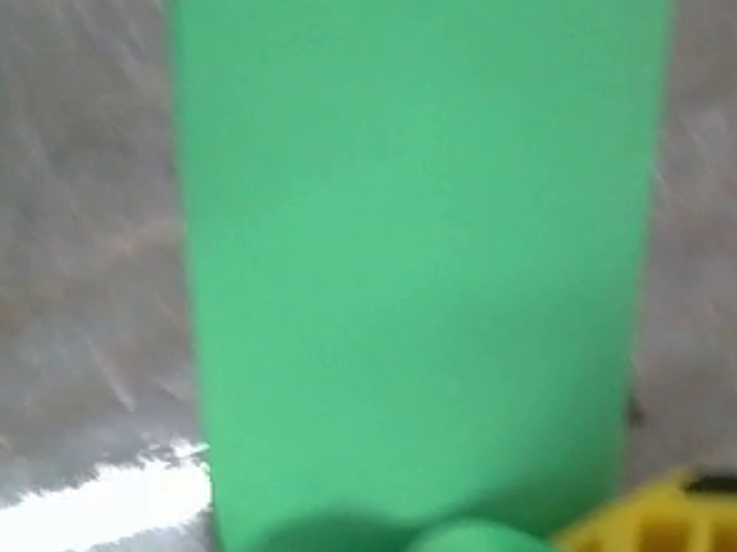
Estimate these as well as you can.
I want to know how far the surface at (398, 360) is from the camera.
Around 163 mm.
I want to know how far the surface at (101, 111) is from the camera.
Around 123 mm.
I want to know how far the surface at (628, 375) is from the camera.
Around 203 mm.
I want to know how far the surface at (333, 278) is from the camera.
Around 150 mm.
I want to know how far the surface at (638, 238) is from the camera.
Around 194 mm.
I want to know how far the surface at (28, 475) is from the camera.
Around 128 mm.
